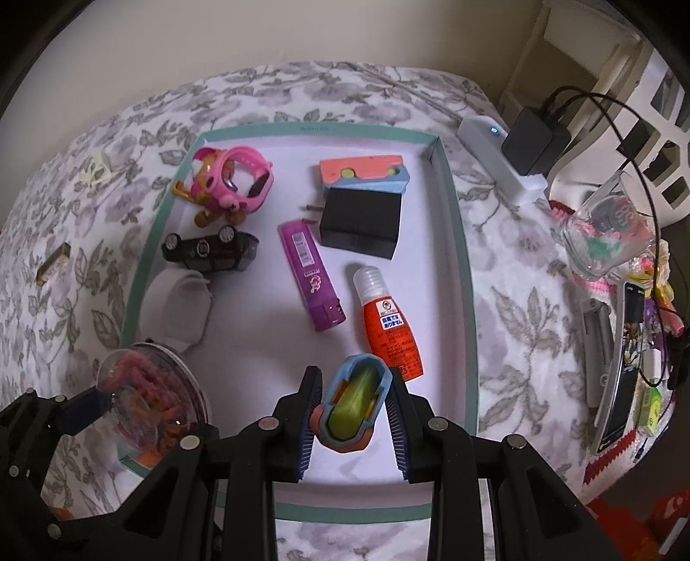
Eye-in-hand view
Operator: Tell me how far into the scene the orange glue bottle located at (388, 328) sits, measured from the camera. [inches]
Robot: 5.9 in.
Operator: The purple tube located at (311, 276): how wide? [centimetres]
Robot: 2.1 cm
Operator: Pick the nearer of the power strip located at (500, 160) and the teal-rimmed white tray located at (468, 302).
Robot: That would be the teal-rimmed white tray.
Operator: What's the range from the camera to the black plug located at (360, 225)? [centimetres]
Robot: Estimated at 16.2 cm.
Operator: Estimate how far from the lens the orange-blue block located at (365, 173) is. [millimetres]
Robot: Roughly 186 mm.
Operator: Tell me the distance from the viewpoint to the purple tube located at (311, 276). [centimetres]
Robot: Roughly 16.7 cm.
